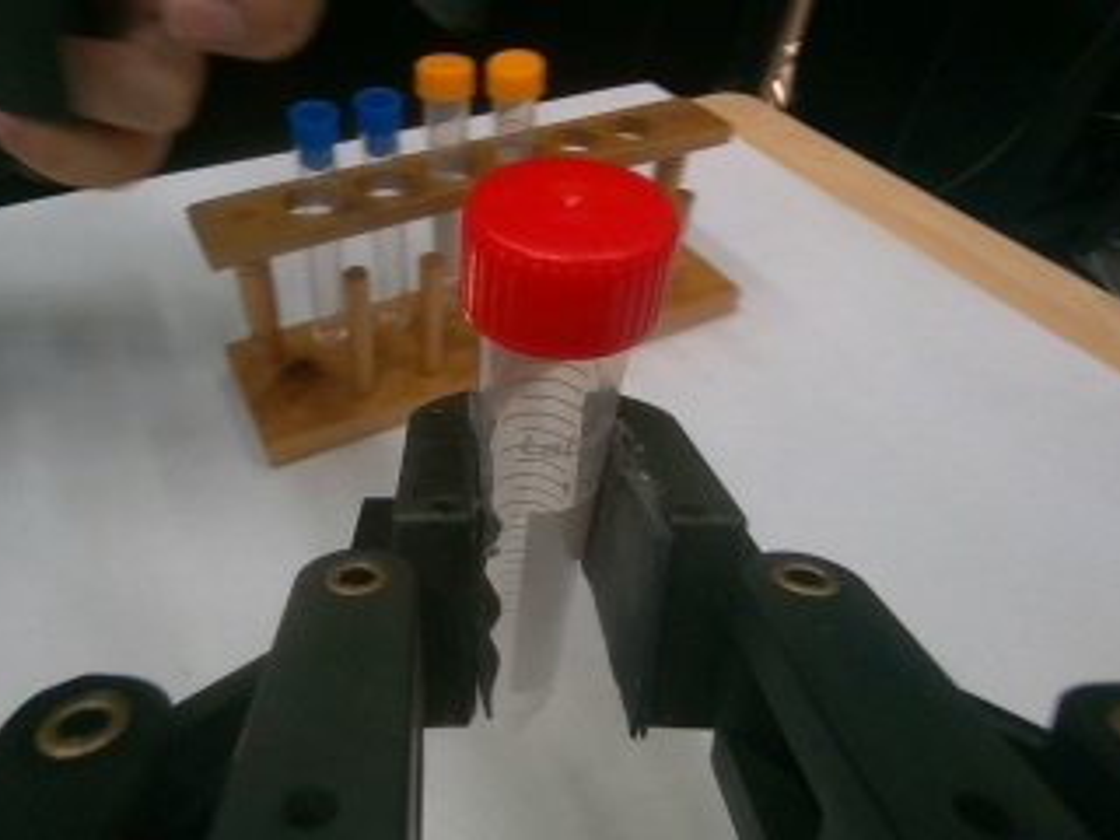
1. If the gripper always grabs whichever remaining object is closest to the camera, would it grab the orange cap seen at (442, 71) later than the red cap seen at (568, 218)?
Yes.
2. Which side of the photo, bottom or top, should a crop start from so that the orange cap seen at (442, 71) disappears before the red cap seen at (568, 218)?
Top.
